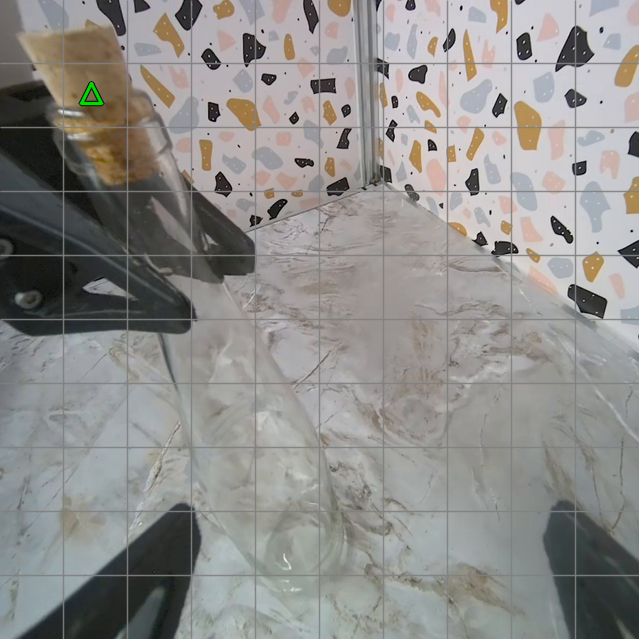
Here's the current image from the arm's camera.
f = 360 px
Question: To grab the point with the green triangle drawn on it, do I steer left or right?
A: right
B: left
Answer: B: left

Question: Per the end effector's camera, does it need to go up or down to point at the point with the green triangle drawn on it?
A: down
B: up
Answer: B: up

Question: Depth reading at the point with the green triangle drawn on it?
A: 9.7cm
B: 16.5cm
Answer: A: 9.7cm

